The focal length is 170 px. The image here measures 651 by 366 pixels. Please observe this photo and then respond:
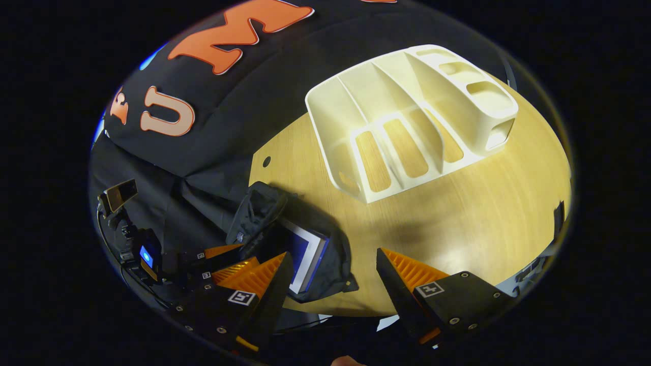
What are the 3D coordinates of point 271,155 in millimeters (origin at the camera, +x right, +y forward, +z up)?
(-238, 660, 157)

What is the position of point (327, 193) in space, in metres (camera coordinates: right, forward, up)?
(0.001, 0.390, -0.017)

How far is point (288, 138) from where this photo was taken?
0.623 meters

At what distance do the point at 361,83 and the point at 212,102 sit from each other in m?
0.497

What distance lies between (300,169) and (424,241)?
15.80 inches

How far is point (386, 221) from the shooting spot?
272mm

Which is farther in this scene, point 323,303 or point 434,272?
point 323,303

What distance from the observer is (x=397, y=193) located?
27.6 cm

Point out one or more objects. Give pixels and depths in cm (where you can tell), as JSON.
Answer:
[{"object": "bookshelf", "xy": [407, 117], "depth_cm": 30.5}, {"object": "schoolbag", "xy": [259, 209]}]

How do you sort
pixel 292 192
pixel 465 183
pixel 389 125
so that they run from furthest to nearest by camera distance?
pixel 292 192 → pixel 389 125 → pixel 465 183

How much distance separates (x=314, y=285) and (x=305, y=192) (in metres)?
0.270

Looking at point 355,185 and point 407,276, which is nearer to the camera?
point 407,276

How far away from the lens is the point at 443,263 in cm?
17.8

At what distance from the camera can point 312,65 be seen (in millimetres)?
365

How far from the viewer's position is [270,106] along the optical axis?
511 millimetres

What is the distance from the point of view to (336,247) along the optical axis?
0.281m

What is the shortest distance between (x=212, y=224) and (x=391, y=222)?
991mm

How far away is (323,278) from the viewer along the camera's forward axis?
25.6cm
